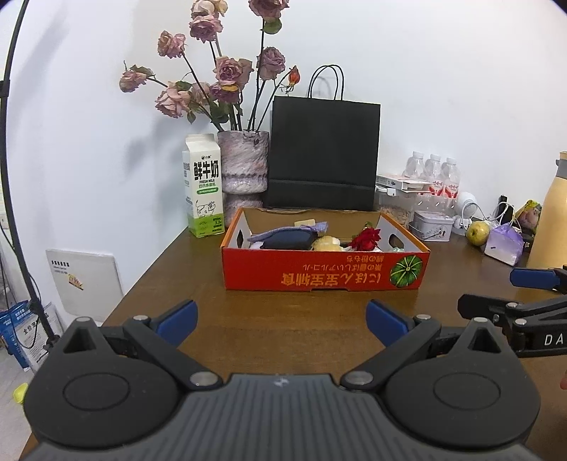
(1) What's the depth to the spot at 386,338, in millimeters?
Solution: 112mm or so.
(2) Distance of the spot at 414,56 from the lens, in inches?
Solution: Looks like 22.4in.
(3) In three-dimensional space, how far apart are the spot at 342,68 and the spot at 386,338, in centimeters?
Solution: Roughly 71.6cm in a straight line.
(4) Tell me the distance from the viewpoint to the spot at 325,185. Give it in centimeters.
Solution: 61.1cm from the camera.
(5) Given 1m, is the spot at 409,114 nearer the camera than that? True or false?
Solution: True.
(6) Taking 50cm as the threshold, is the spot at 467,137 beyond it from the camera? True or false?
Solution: True.
